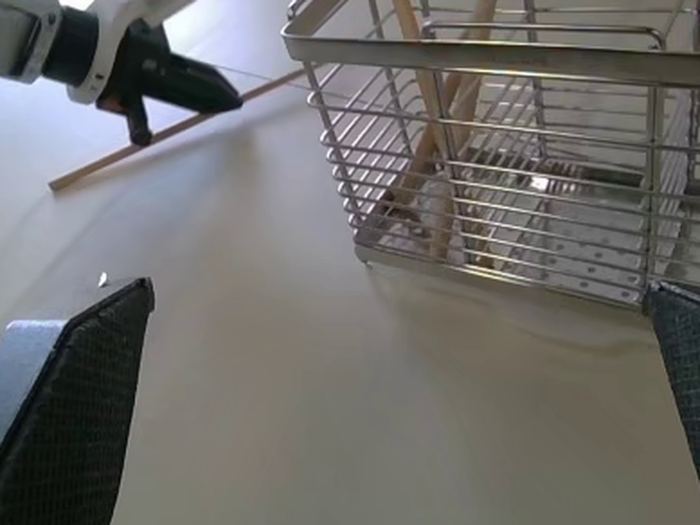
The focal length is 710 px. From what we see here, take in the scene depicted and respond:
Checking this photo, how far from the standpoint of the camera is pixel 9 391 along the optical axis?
2.58 inches

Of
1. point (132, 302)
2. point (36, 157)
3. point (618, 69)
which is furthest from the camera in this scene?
point (36, 157)

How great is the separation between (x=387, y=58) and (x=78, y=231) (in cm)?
29.1

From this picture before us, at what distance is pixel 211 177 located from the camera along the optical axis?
465 millimetres

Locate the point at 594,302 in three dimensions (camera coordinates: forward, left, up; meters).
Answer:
(0.318, -0.106, -0.017)

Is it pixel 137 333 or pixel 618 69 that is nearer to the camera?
pixel 137 333

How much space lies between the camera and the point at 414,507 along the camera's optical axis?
10.73 inches

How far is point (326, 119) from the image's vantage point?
323mm

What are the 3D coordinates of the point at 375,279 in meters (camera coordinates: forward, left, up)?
(0.367, -0.012, -0.009)

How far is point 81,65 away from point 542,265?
310 mm

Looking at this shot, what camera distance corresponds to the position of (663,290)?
0.338ft

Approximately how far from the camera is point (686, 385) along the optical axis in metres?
0.095

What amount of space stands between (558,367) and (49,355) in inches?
10.25

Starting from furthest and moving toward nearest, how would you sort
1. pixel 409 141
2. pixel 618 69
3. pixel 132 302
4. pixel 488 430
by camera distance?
pixel 409 141
pixel 488 430
pixel 618 69
pixel 132 302

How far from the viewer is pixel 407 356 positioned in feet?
1.066

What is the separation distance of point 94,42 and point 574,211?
1.003 feet

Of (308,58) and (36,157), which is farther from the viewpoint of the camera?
(36,157)

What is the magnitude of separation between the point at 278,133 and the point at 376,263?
0.151 metres

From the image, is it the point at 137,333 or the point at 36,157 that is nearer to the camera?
the point at 137,333

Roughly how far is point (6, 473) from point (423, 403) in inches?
10.14

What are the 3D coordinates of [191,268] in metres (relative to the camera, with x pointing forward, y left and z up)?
(0.408, 0.092, -0.004)

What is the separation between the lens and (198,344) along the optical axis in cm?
36.4

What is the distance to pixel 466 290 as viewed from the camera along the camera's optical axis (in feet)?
1.132
